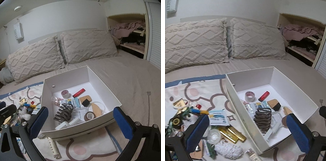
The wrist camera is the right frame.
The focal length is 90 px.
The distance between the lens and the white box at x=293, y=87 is 37.3cm.
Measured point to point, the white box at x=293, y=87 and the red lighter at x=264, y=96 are 14.3cm apart.
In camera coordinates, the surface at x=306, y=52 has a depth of 100.3cm.
